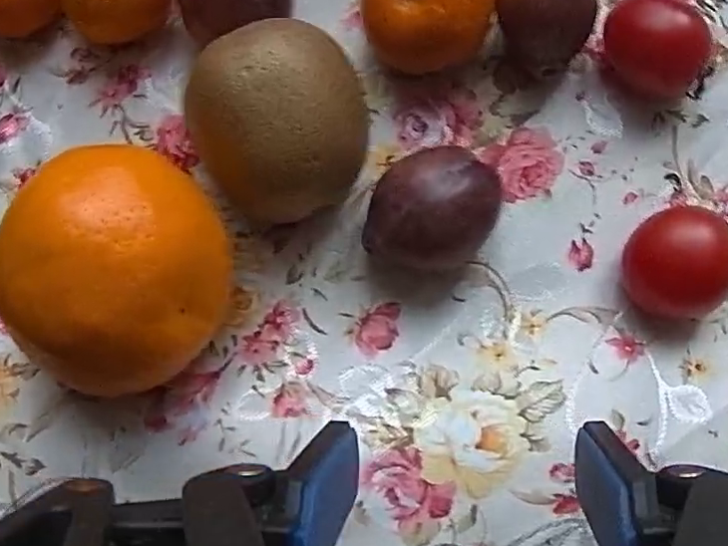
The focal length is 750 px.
If motion from the kiwi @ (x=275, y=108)'s position to the reddish fruit @ (x=680, y=256)'s position continued one more equal step, would it end up to the right or left of the reddish fruit @ (x=680, y=256)? Return JSON. Answer: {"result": "right"}
If this camera image were flipped horizontally once, which side of the reddish fruit @ (x=680, y=256) would the kiwi be on: right or left? Return JSON. Answer: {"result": "right"}
Suppose the image is a map with north at the bottom. Is the reddish fruit @ (x=680, y=256) north of the kiwi? Return JSON. Answer: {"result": "yes"}
